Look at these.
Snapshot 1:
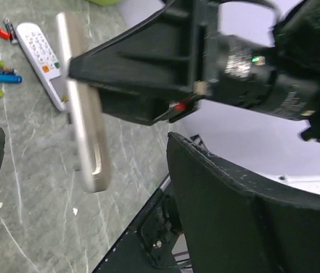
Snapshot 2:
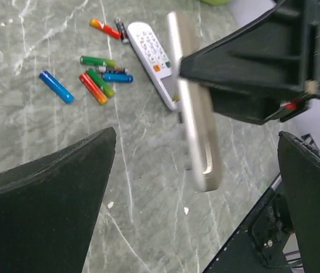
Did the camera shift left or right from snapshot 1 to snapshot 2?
left
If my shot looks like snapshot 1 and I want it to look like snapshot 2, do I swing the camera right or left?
left
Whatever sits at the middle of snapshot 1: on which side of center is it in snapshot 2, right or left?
right
